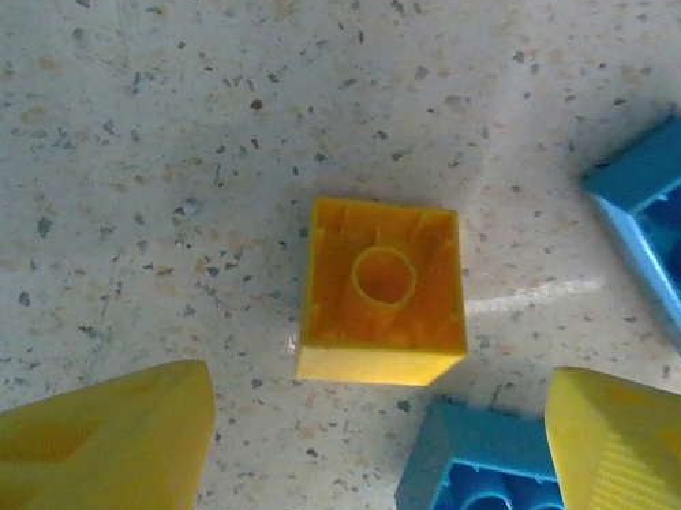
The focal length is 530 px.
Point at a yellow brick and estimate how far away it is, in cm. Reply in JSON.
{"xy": [384, 308], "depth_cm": 10.5}
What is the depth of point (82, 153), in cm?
11.2
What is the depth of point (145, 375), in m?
0.083
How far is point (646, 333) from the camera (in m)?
0.140
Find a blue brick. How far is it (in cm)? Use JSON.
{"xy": [481, 480], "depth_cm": 12.4}
